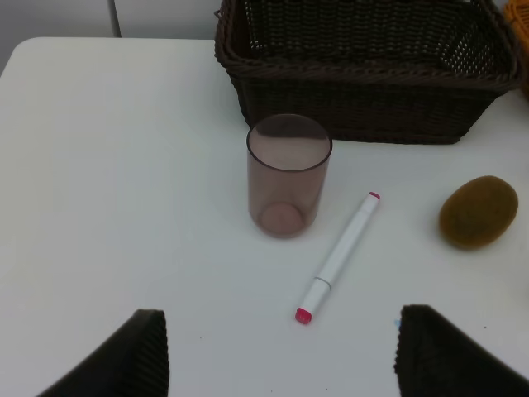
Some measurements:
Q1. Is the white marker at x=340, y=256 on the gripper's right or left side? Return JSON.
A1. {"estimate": "right"}

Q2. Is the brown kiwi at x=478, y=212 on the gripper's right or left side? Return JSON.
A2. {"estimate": "right"}

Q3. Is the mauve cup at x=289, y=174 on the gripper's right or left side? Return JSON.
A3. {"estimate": "right"}

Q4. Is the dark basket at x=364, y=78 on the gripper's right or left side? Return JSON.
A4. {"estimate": "right"}

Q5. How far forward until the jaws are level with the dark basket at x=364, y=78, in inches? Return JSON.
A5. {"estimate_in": 15.1}

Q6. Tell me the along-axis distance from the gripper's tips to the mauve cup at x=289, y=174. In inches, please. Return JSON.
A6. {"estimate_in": 10.6}

